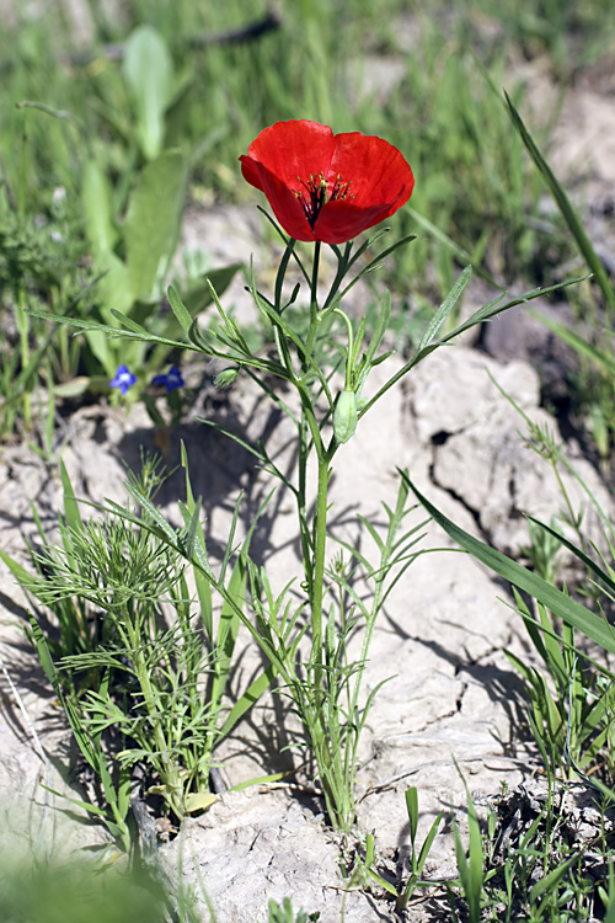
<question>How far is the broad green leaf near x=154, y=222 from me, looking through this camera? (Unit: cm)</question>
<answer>About 49.9 cm from the camera.</answer>
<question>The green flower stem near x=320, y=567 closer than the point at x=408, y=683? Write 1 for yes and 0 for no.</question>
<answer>1</answer>
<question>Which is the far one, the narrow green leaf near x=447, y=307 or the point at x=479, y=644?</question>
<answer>The more distant is the point at x=479, y=644.</answer>
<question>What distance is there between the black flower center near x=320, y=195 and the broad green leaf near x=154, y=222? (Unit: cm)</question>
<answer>Roughly 20.0 cm.</answer>
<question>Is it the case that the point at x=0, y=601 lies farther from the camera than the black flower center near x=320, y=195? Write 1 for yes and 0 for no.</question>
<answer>1</answer>
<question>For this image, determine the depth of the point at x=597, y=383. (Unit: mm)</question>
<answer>Somewhere near 512 mm.</answer>
